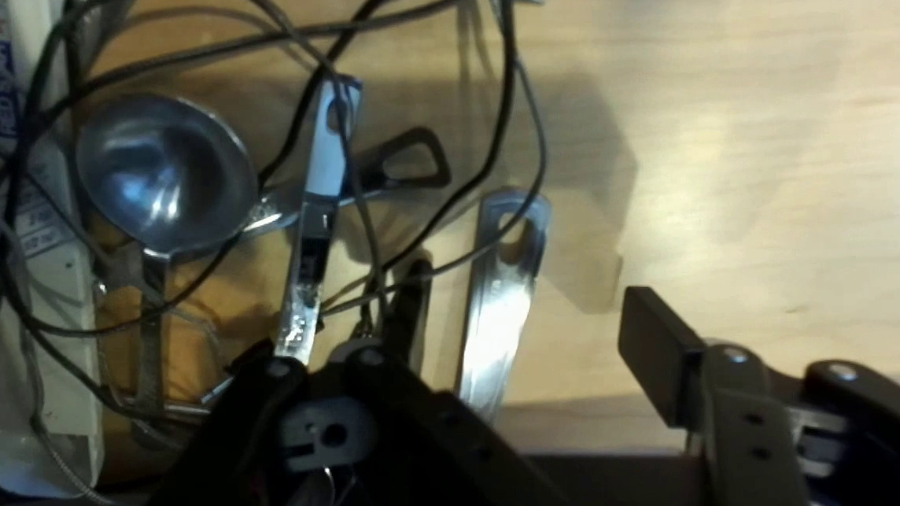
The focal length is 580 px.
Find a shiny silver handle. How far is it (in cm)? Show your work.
Position in the image: (499, 294)
Edge pixels: (468, 298), (529, 309)
Apparent span = √((529 - 468)² + (309 - 298)²) = 62 px
True span ≈ 2.0 cm
Depth = focal length · true span / apparent span = 580 · 2.0 / 62 = 18.7 cm
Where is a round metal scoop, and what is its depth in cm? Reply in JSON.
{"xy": [167, 171], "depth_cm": 14.9}
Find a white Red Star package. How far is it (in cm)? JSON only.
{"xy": [17, 208], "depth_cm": 14.8}
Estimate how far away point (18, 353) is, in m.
0.164
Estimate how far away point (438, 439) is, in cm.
8.5
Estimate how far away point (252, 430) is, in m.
0.094
